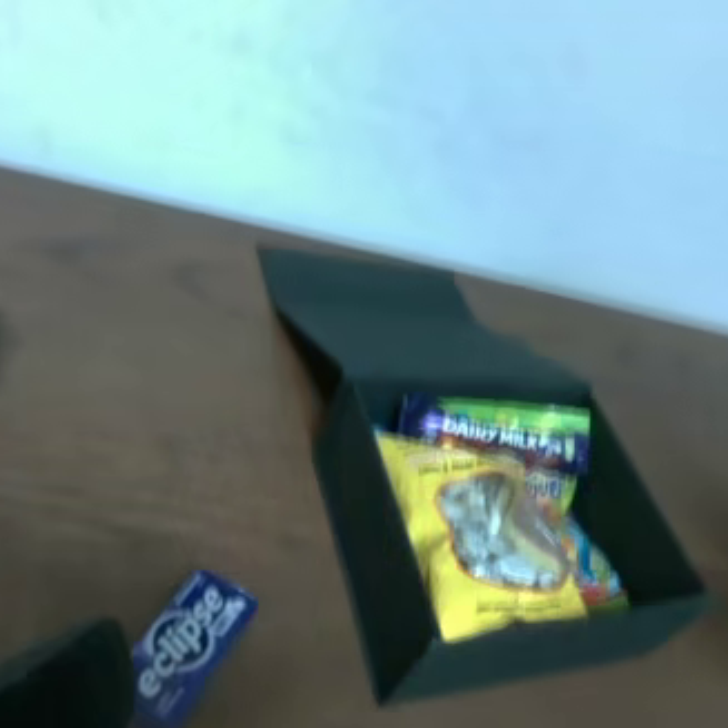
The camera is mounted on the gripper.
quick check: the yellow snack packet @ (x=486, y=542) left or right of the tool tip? Right.
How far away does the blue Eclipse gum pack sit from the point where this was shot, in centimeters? 35.5 centimeters.
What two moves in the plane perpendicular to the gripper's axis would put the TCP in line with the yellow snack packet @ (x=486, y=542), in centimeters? Right by 1.5 centimeters, down by 17.5 centimeters.
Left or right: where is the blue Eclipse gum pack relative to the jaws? Left.
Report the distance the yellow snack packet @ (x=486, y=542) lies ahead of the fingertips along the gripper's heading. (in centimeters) 25.7 centimeters.
